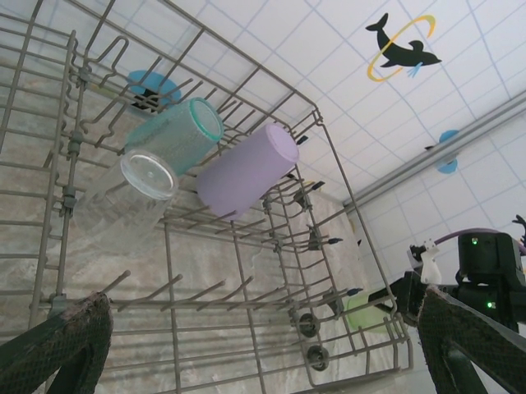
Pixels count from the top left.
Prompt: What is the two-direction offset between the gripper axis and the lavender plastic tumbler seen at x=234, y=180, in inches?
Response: 1.5 in left and 3.7 in down

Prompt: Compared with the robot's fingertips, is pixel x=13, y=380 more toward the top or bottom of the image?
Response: bottom

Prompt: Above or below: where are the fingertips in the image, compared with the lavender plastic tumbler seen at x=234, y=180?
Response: below

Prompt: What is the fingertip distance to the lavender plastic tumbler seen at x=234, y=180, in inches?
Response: 12.5 in

